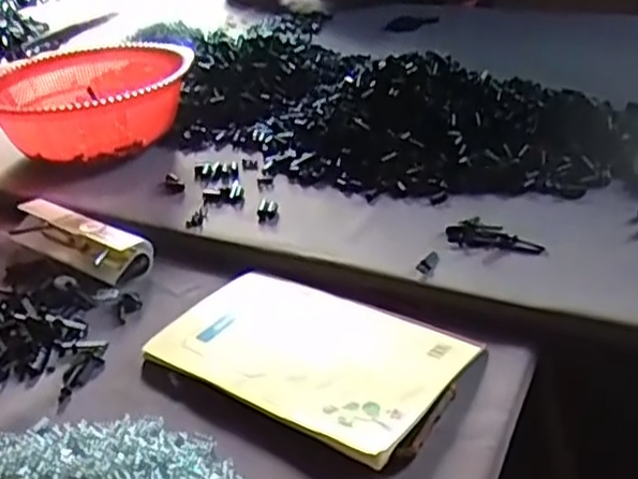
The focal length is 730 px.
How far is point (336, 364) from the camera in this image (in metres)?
0.51

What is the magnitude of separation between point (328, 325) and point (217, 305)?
0.301 feet

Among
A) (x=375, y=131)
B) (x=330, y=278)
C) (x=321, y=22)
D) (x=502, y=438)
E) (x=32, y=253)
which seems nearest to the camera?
(x=502, y=438)

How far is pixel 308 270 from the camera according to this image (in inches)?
24.54

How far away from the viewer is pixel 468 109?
0.80 m

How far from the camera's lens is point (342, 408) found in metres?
0.47

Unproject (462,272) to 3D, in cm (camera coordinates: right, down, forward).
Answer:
(11.5, 2.6, 59.1)

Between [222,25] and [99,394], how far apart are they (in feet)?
3.47

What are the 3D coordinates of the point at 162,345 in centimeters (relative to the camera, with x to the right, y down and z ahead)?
(-11.7, 7.9, 54.6)

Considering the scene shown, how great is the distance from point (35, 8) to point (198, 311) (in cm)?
141.7

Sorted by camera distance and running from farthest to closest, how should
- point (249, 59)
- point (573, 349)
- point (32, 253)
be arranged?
1. point (249, 59)
2. point (32, 253)
3. point (573, 349)

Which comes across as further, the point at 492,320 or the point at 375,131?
the point at 375,131

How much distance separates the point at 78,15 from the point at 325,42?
2.273ft

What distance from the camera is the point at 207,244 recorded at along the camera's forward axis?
26.33 inches

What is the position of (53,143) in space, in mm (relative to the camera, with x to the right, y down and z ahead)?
(-288, -104, 790)

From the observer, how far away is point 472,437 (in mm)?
459

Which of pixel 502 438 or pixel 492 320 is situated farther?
pixel 492 320

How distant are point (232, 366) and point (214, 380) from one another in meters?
0.02

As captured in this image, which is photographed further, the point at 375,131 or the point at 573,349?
the point at 375,131

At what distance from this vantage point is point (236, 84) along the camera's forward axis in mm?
950

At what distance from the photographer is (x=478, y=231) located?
641 millimetres

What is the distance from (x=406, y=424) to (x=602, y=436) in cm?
27.4

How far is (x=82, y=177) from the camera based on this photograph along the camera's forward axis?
832 mm
